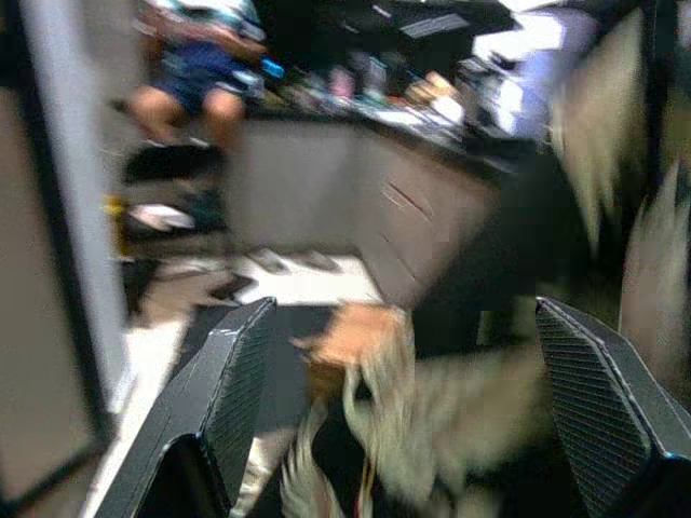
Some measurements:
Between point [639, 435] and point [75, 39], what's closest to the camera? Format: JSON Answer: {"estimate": "point [639, 435]"}
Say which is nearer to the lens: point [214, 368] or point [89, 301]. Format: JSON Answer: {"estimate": "point [214, 368]"}
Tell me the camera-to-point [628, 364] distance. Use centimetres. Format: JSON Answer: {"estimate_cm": 8.2}
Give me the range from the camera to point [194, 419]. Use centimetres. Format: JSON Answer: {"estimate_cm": 7.1}
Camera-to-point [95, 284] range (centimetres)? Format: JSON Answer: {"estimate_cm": 103.4}
